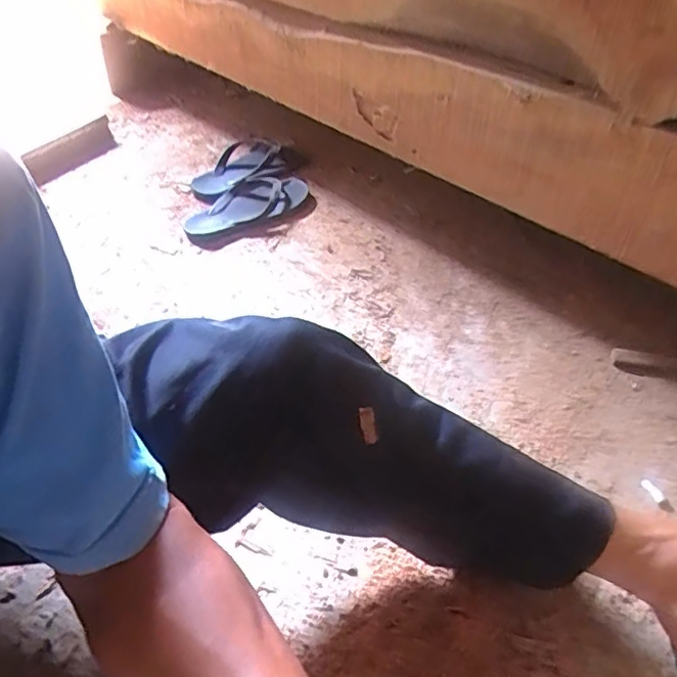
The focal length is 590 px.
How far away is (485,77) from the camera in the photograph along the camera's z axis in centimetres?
78.7

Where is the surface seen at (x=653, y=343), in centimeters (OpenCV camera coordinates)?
(48.5, 0.7, 90.7)

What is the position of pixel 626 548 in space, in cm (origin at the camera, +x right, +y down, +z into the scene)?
(25.0, 18.3, 51.3)

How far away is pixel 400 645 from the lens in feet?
1.746

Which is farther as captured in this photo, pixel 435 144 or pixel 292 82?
pixel 292 82

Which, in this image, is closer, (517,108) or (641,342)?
(517,108)

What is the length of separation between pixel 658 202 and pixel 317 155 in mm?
791

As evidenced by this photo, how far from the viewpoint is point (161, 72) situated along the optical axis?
4.884 feet

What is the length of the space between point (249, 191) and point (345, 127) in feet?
0.753

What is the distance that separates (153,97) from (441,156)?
933 mm

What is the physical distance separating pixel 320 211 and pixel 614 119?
1.907 ft

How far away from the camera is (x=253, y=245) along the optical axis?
102.4 cm

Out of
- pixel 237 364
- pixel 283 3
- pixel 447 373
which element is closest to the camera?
pixel 237 364

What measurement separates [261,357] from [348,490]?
136 millimetres

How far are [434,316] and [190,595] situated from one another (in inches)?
25.58

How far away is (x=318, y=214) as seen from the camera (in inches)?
45.00

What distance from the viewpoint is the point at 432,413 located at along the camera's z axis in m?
0.511

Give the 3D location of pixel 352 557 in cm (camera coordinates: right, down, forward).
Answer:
(1.4, 22.7, 60.9)

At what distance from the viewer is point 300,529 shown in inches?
24.77

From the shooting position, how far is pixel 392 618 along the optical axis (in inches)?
21.84

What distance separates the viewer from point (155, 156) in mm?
1275

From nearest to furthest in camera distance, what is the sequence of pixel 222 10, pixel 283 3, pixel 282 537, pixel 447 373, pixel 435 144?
1. pixel 282 537
2. pixel 447 373
3. pixel 435 144
4. pixel 283 3
5. pixel 222 10

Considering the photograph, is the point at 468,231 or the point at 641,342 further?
the point at 468,231
